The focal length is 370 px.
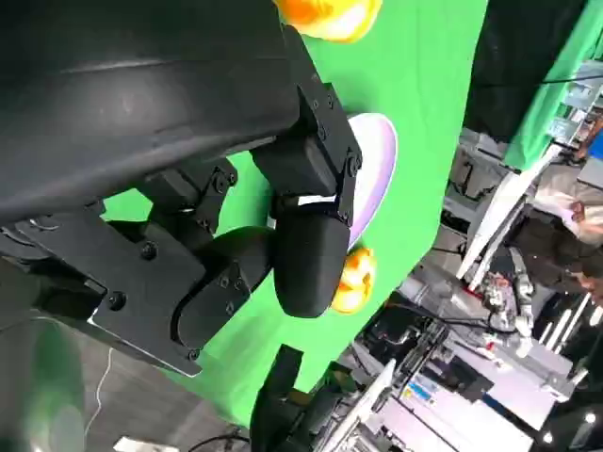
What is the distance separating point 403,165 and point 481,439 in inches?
128.57

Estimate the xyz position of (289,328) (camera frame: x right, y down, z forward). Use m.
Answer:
(-0.024, 0.141, 0.517)

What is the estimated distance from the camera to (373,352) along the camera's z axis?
308.1 cm

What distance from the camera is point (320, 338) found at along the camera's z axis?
64.7 cm

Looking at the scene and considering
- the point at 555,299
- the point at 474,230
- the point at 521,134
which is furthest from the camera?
the point at 555,299

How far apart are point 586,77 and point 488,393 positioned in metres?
2.963

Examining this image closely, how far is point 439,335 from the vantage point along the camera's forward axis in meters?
3.156

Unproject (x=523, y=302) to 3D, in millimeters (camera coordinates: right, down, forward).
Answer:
(1365, 477, 2320)

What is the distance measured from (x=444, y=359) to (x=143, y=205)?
3.406 metres

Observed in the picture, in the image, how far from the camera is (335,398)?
0.277 metres

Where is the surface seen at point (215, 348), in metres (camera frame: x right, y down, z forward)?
(-0.095, 0.126, 0.384)

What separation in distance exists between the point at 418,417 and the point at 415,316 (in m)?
0.871

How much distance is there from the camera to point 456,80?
534 mm

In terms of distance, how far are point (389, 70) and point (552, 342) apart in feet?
13.875

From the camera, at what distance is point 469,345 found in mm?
2720

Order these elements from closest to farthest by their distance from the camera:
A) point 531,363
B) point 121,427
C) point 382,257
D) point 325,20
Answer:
point 325,20, point 382,257, point 121,427, point 531,363

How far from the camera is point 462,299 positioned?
2.638m

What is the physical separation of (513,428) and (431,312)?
4.338 feet

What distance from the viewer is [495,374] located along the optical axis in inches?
120.73

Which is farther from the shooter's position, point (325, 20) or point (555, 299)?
point (555, 299)

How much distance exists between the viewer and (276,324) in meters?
0.475

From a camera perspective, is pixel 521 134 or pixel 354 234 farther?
pixel 521 134

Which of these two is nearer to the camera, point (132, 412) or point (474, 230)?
point (474, 230)
